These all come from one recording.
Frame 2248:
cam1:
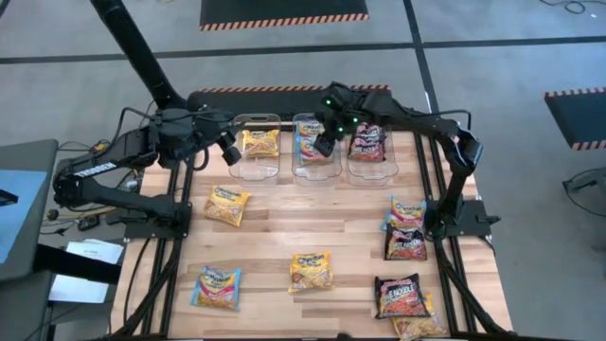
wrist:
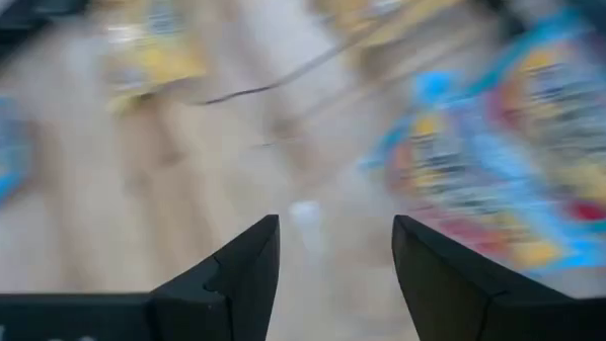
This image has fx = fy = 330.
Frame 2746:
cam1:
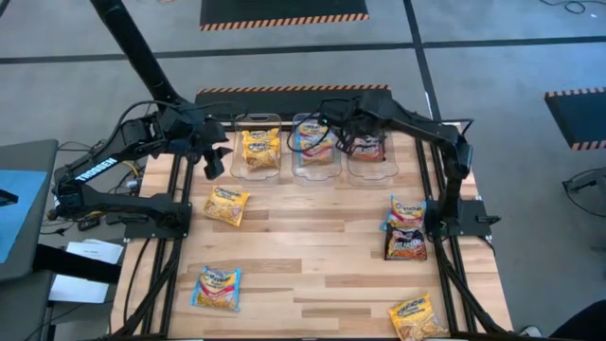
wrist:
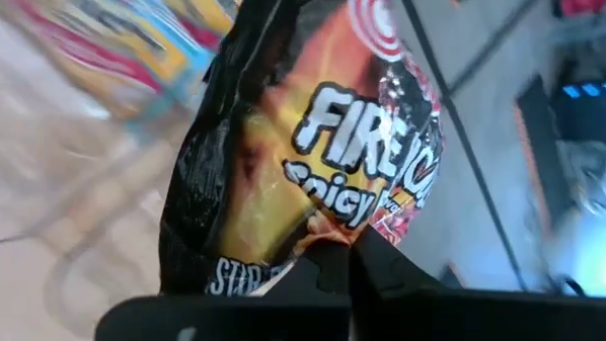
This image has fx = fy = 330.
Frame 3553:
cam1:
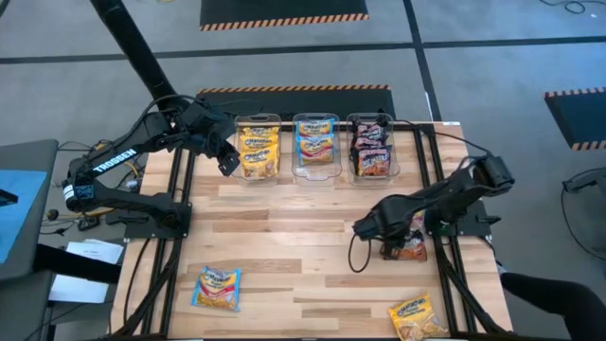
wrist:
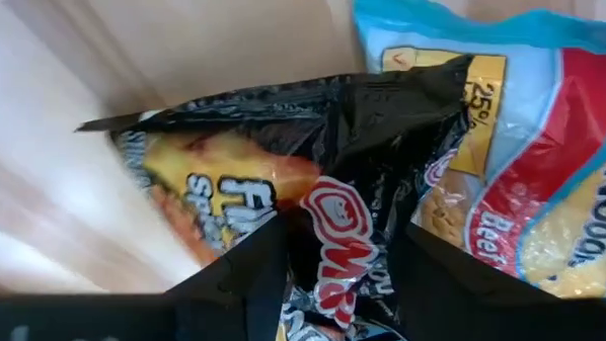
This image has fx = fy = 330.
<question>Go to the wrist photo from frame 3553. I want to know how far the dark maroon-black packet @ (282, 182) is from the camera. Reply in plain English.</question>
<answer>About 9.1 cm.</answer>
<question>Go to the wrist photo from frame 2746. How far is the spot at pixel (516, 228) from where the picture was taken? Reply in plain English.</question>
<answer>Estimated at 269.6 cm.</answer>
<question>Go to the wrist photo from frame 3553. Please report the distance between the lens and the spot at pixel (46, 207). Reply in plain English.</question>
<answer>The spot at pixel (46, 207) sits about 14.9 cm away.</answer>
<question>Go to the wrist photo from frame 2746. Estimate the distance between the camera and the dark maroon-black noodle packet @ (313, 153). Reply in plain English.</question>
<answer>Roughly 8.5 cm from the viewpoint.</answer>
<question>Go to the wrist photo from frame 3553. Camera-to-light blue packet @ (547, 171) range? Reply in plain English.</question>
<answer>About 9.1 cm from the camera.</answer>
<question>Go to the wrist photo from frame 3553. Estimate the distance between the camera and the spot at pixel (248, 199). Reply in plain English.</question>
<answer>Estimated at 9.7 cm.</answer>
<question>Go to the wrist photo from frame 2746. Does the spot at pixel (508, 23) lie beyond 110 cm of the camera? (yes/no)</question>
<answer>yes</answer>
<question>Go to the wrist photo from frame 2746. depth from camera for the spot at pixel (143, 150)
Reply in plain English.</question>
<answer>That's 30.1 cm.</answer>
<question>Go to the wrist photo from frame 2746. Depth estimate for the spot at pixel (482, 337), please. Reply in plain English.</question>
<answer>Around 3.5 cm.</answer>
